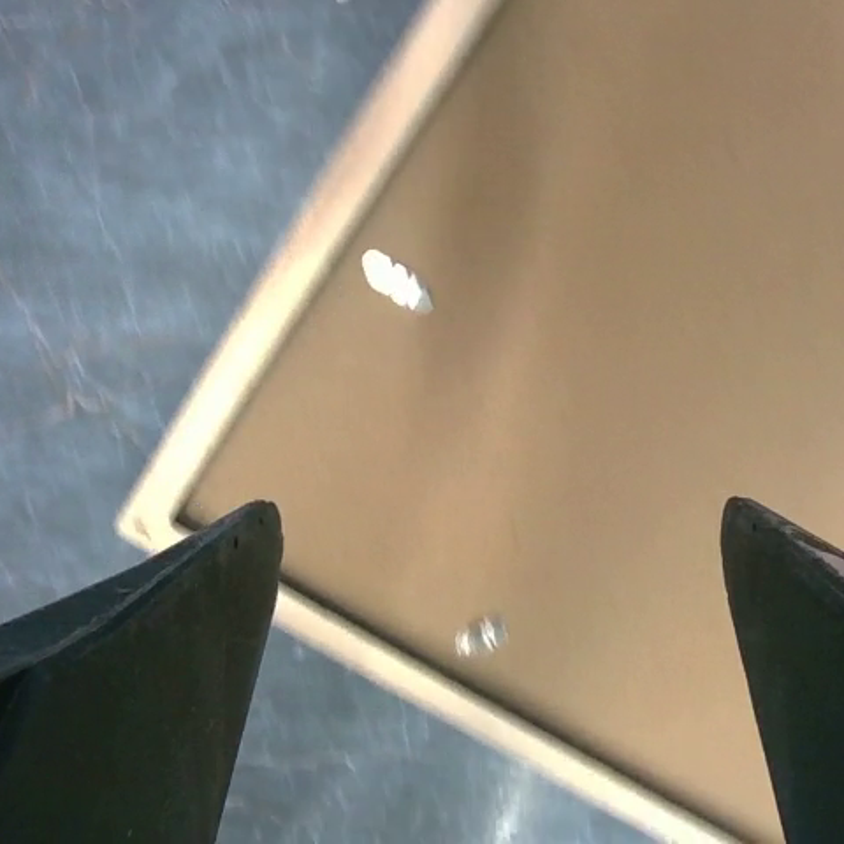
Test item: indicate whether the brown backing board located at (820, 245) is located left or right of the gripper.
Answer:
right
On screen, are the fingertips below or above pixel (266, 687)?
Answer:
above
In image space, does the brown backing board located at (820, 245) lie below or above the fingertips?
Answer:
above
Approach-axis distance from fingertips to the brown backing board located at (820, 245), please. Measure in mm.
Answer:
approximately 130 mm
